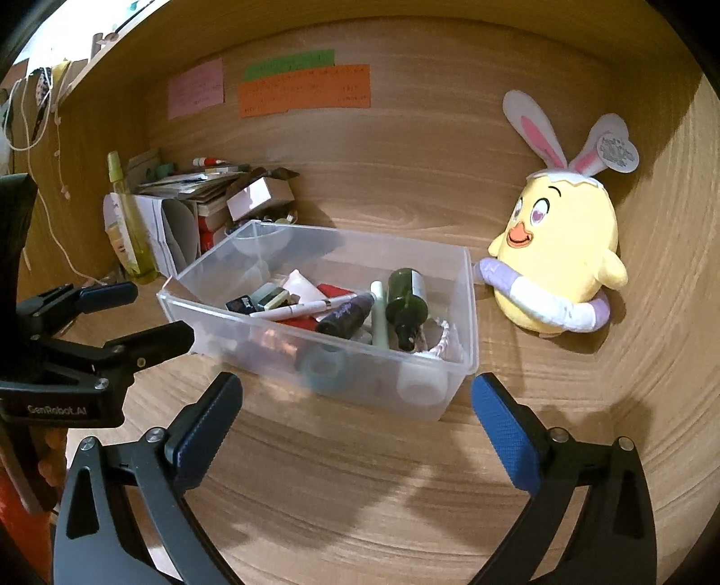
In the real scene, the spot at pixel <323, 260> and the spot at pixel <387, 345> are separated by 13.5cm, point to point.
From the lens, the spot at pixel <387, 345> is about 24.6cm away.
Between the spot at pixel <184, 302> and the spot at pixel <323, 260>, the one that lies farther from the camera is the spot at pixel <323, 260>.
